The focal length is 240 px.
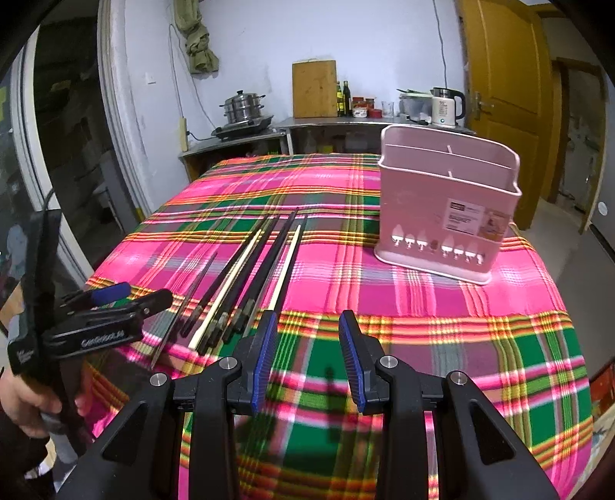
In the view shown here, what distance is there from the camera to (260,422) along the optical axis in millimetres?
138

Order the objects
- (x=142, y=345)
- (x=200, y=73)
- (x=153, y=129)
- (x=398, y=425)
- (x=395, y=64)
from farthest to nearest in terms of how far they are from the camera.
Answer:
(x=200, y=73), (x=395, y=64), (x=153, y=129), (x=142, y=345), (x=398, y=425)

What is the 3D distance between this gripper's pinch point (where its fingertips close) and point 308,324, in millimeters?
80

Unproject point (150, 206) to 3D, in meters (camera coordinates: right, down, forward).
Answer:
(-0.953, -0.319, 1.201)

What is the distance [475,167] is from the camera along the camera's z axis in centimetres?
18.3

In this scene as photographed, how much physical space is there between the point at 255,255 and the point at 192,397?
236 mm

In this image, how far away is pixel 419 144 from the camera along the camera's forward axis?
238mm

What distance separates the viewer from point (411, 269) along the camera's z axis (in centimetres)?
24.4

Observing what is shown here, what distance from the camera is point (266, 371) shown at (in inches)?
3.30

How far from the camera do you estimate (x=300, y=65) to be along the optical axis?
48.51 inches

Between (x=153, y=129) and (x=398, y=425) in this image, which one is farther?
(x=153, y=129)

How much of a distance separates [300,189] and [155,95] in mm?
1334

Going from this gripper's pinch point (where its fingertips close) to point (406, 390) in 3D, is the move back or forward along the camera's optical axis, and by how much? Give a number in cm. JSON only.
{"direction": "back", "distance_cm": 6.8}

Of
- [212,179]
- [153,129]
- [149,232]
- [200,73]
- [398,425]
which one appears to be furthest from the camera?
[200,73]

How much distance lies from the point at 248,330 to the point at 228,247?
15.1cm

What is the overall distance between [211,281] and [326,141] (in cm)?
149.0

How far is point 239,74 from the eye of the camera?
131.5cm

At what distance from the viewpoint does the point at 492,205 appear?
0.160 metres

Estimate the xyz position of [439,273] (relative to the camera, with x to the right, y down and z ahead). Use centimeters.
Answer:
(14.5, 1.6, 22.9)

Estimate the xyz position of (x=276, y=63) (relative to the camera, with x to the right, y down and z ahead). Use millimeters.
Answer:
(-207, -1381, 1251)

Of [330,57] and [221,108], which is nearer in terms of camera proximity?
[330,57]

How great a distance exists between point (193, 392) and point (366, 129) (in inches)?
66.10

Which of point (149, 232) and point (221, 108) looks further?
point (221, 108)

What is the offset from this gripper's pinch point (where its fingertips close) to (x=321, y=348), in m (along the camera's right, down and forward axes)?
(0.012, 0.037, 0.056)

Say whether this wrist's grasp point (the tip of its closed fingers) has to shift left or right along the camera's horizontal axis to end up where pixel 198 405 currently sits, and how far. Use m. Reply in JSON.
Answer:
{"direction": "left", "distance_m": 0.033}

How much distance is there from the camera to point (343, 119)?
4.016 feet

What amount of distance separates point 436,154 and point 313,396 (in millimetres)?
249
